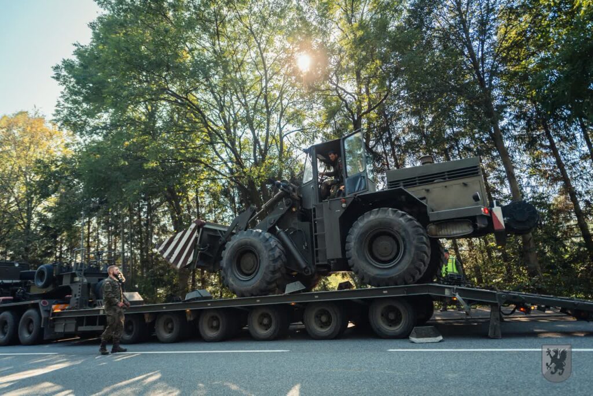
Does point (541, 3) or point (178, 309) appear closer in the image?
point (178, 309)

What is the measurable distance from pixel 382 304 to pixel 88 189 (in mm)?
15521

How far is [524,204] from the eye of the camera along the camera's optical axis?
735 cm

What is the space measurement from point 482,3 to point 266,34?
8680 mm

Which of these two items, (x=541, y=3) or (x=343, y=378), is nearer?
(x=343, y=378)

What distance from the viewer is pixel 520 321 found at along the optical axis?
868 centimetres

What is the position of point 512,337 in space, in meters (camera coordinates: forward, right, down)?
(6.51, 3.34, 2.15)

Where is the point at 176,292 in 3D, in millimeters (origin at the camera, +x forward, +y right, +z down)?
(23938, -6830, 5365)

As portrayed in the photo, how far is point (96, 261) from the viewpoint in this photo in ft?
39.7

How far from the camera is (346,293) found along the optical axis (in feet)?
24.3

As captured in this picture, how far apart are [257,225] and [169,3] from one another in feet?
39.0

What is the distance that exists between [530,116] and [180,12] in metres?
14.7

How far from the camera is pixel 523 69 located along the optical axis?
643 inches

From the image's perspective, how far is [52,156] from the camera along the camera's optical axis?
2106 cm

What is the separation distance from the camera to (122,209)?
821 inches

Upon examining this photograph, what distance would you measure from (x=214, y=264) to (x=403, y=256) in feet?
16.2

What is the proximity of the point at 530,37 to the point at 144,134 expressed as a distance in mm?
15756

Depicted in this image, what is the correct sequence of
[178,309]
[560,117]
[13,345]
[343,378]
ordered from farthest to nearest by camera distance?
[560,117] > [13,345] > [178,309] > [343,378]

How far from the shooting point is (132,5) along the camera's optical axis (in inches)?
678

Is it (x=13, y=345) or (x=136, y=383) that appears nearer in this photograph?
(x=136, y=383)

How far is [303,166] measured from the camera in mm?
9609

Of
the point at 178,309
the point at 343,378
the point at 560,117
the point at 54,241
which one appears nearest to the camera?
the point at 343,378

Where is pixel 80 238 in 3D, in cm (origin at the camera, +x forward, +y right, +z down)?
(2942, -1511, 283)
